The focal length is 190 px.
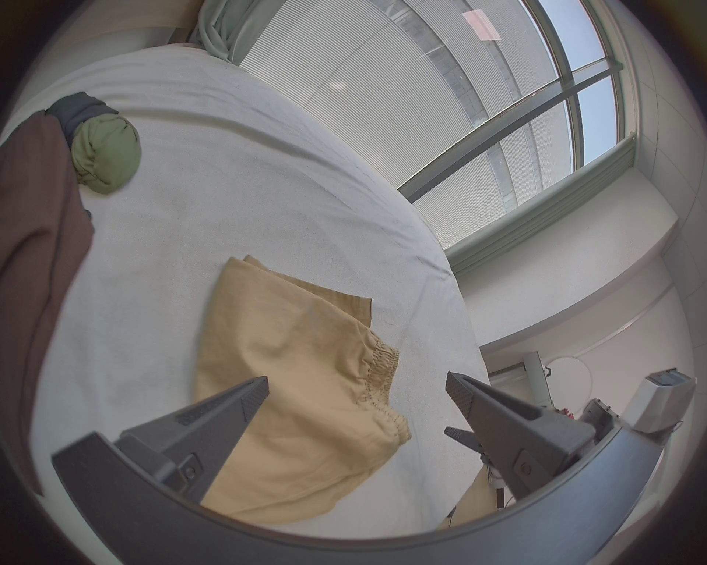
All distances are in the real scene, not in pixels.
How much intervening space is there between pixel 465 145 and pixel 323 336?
1434mm

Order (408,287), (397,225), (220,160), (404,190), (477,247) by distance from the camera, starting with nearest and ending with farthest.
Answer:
(220,160) < (408,287) < (397,225) < (404,190) < (477,247)

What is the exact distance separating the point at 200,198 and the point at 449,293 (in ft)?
3.016

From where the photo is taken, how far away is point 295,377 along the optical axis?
0.543 feet

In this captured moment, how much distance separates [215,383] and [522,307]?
203.1 centimetres

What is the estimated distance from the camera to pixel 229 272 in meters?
0.156

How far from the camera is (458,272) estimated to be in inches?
69.52

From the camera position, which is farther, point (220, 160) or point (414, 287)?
point (414, 287)

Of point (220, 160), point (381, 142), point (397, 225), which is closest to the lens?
point (220, 160)

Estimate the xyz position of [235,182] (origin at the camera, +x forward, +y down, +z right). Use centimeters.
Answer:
(24.7, -15.7, -18.4)

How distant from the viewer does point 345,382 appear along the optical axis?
21.7 centimetres

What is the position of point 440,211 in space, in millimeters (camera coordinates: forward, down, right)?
(1359, -557, 683)

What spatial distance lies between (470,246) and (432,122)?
105.8 cm

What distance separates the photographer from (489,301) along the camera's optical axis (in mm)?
1568

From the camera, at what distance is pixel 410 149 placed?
1.058m

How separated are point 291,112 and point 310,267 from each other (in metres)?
0.715

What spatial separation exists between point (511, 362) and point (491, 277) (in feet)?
3.590

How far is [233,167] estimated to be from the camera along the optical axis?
0.255 metres

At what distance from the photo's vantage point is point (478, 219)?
1399 millimetres

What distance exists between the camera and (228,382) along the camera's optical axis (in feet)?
0.389

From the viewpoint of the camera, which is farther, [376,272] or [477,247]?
[477,247]

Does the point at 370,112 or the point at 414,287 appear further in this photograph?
the point at 370,112

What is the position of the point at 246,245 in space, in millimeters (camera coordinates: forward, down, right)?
(223, -47, -137)
